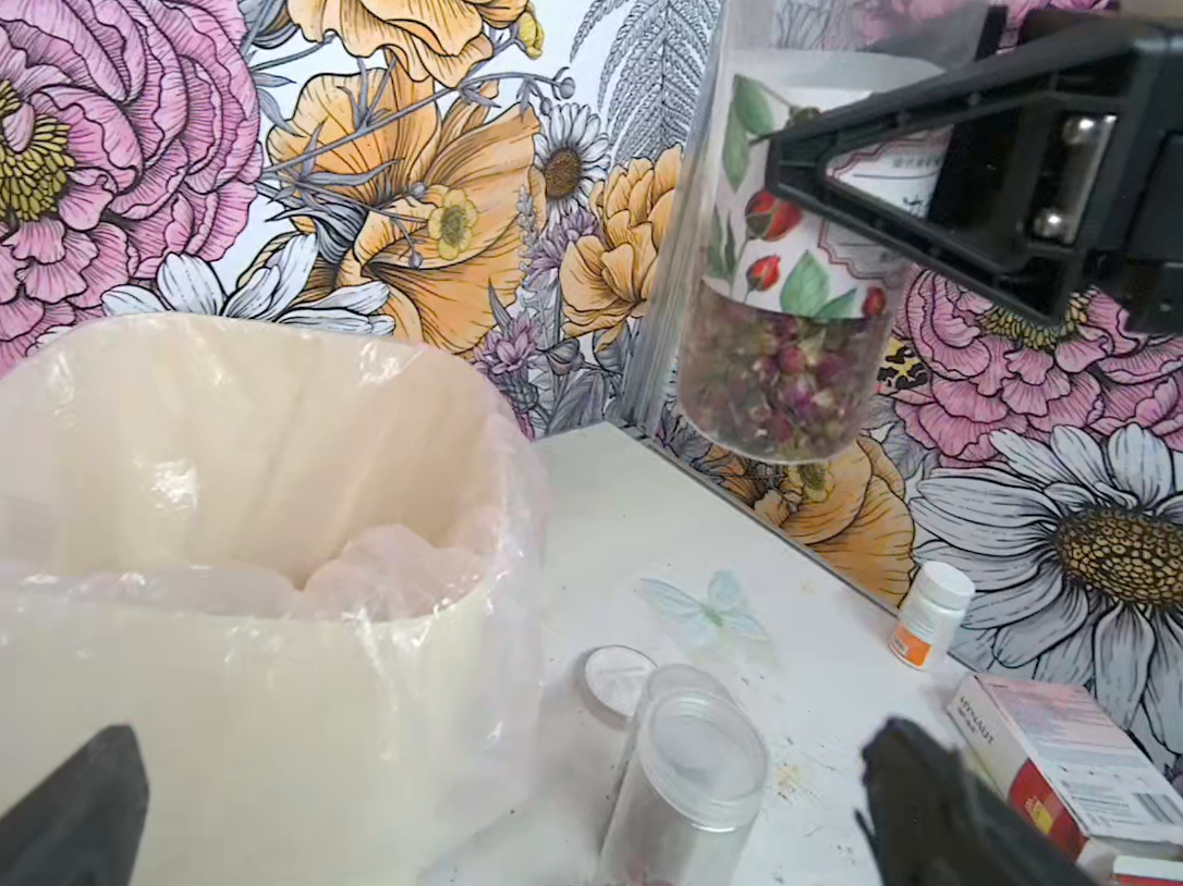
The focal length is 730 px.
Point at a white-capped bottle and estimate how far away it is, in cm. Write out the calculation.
Pixel: (933, 617)
Opposite edges: (908, 664), (953, 567)
Size in pixels = √((953 − 908)² + (664 − 567)²) = 107 px
Actual size ≈ 9.1 cm
Distance = focal length × actual size / size in pixels = 730 × 9.1 / 107 = 62.1 cm
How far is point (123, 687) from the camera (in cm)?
20.8
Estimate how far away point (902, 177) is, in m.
0.197
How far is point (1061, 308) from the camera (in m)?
0.179
